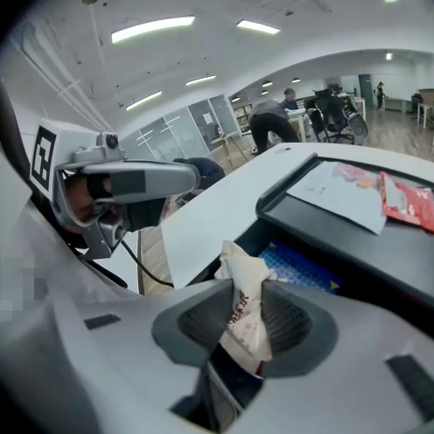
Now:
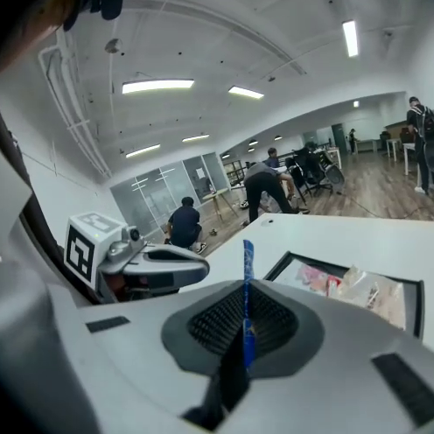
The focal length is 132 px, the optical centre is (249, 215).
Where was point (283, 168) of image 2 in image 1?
[301, 110]
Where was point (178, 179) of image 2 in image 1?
[184, 128]
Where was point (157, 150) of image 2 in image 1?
[160, 97]
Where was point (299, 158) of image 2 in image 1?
[320, 101]
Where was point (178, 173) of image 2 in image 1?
[184, 121]
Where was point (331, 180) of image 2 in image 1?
[353, 130]
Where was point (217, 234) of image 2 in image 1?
hidden
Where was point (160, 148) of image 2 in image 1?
[162, 95]
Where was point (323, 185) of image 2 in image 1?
[344, 134]
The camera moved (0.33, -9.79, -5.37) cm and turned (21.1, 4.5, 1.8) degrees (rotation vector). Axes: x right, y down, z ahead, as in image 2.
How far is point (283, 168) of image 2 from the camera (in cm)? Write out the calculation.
Same point in image 1: (301, 110)
Lens distortion: too large to triangulate
Depth ≈ 246.6 cm
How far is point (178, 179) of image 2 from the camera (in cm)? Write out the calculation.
Same point in image 1: (184, 128)
Lens distortion: too large to triangulate
Depth ≈ 482.4 cm
